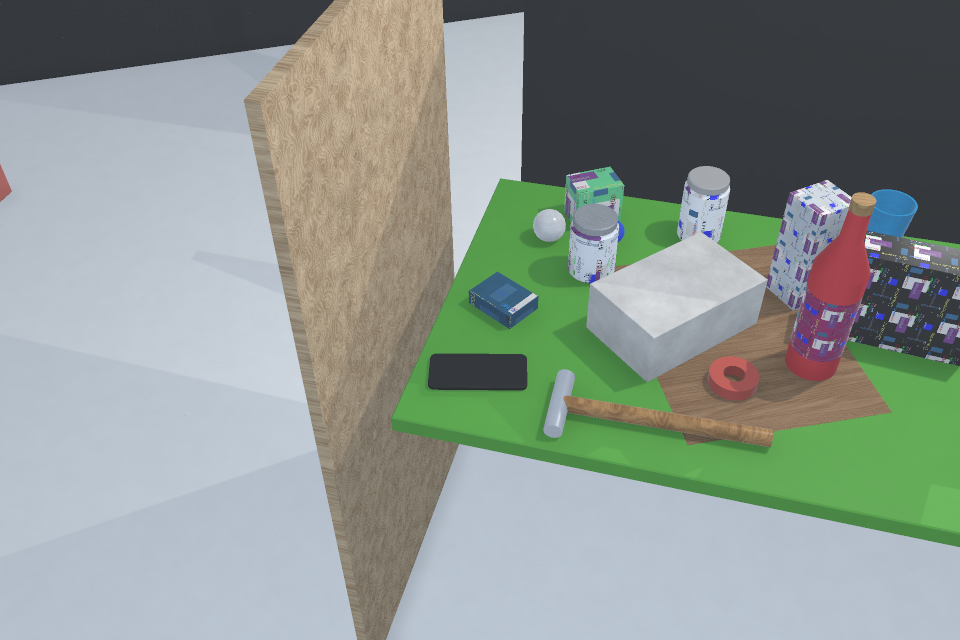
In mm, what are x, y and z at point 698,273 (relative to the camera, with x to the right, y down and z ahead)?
(334, -71, 1410)

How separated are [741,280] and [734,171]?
0.552 metres

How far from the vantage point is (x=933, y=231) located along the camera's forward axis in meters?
1.847

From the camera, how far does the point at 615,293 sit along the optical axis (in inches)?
54.30

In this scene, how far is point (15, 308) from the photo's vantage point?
9.003ft

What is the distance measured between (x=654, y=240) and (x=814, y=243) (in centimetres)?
30.6

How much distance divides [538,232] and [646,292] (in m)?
0.284

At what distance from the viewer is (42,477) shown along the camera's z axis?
7.482 feet

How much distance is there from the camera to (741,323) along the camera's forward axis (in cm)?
143.1

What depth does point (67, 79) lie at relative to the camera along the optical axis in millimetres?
3777

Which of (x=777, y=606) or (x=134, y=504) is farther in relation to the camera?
(x=134, y=504)

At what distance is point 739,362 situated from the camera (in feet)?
4.500

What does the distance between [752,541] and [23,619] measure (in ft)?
5.328

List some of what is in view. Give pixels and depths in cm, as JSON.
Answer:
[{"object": "box", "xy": [674, 305], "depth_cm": 135.8}, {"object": "jar", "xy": [593, 242], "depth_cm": 147.2}]

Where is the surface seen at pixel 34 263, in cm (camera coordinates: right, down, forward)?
(-140.0, -17.8, 289.9)

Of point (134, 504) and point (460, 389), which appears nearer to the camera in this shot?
point (460, 389)

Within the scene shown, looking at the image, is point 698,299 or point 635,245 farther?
point 635,245

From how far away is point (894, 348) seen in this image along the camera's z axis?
1.407 m
